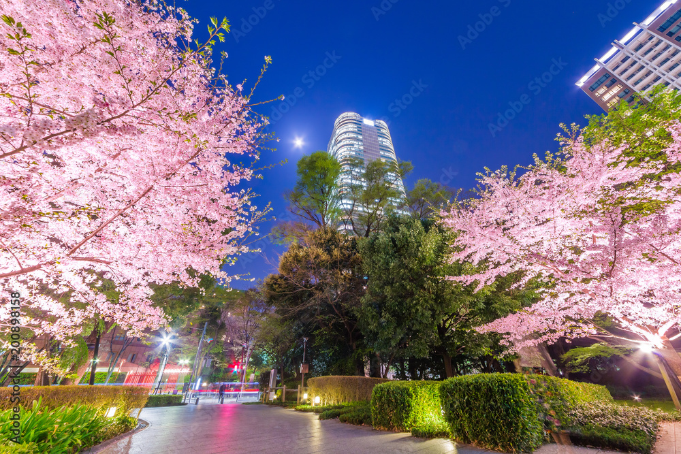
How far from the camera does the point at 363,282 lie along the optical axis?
17.0m

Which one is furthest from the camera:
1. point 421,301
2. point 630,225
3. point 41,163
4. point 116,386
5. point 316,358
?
point 316,358

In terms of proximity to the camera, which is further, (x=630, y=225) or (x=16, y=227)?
(x=630, y=225)

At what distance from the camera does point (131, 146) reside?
4.16 m

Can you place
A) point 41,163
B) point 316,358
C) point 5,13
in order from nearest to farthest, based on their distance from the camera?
point 5,13 < point 41,163 < point 316,358

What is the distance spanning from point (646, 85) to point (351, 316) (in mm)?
77396

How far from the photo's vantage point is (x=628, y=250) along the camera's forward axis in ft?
18.6

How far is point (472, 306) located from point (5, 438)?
13171 mm

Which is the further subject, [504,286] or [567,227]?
[504,286]

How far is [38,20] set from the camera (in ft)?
9.78

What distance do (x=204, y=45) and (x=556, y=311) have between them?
36.6 ft

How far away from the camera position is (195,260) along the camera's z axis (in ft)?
18.4

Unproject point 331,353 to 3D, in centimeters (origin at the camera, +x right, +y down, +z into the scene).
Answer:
(-57, 850, 1684)

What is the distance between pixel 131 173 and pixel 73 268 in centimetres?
335

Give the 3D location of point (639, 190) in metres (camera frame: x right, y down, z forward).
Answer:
(6.91, -0.85, 5.80)

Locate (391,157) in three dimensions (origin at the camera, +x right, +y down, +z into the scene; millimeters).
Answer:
(16331, -22063, 79750)

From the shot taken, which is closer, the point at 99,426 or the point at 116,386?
the point at 99,426

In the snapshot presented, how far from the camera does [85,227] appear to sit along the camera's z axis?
4844mm

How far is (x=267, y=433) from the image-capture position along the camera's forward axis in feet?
21.8

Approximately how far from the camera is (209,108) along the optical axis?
16.7ft

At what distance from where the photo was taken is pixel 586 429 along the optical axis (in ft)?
17.3

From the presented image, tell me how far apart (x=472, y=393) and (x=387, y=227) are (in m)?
9.74

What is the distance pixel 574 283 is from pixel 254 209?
8588 mm
